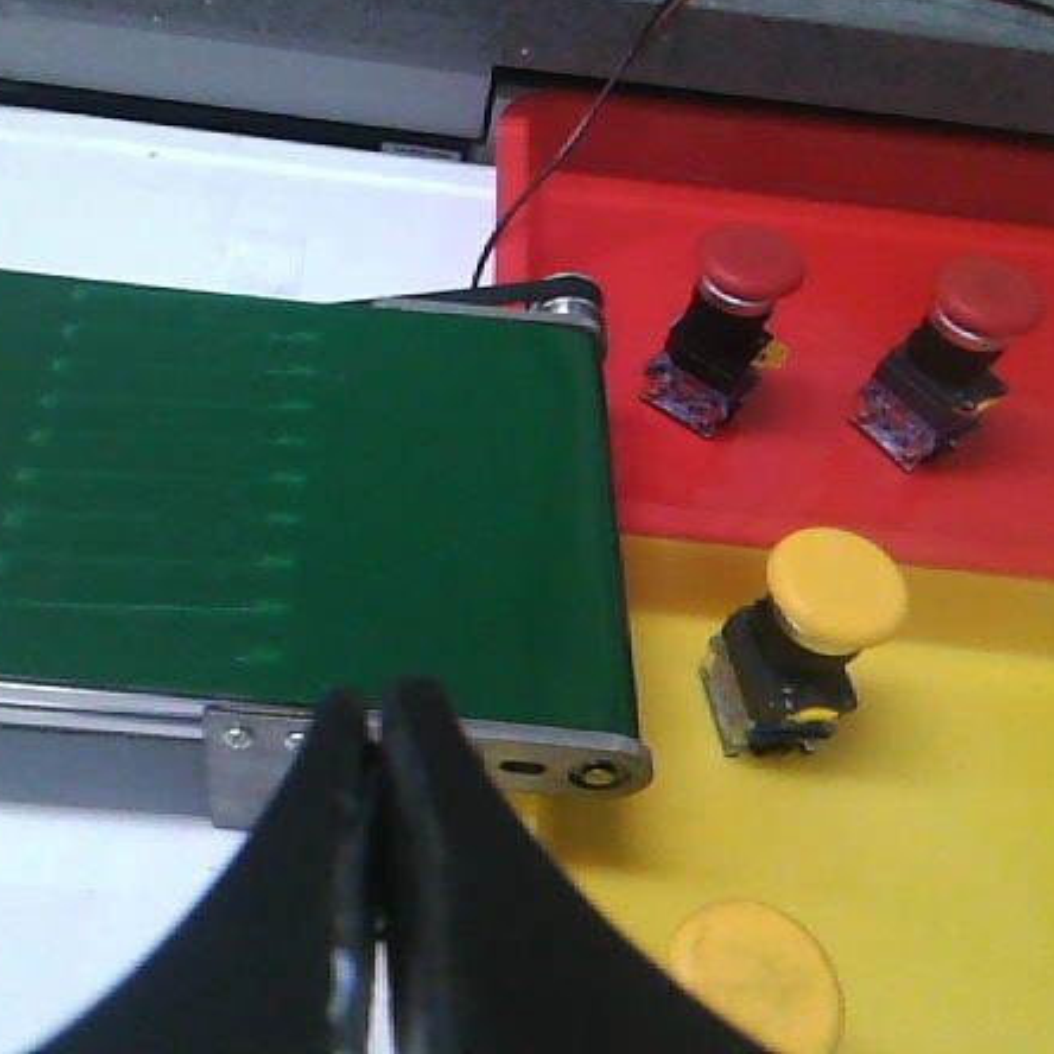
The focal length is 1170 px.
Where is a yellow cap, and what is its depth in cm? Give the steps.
Pixel: (839, 592)
Opposite edges: (815, 527), (858, 648)
Span in pixels = sqrt((858 - 815)^2 + (648 - 527)^2) = 128 px
Actual span ≈ 3.6 cm
Depth = focal length * actual span / span in pixels = 1170 * 3.6 / 128 = 32.9 cm
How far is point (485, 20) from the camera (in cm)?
49.4
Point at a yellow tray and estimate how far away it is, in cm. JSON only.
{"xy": [955, 846], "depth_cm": 35.1}
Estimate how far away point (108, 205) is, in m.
0.520
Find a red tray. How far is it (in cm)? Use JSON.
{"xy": [881, 200], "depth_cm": 55.2}
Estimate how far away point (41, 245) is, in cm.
50.0
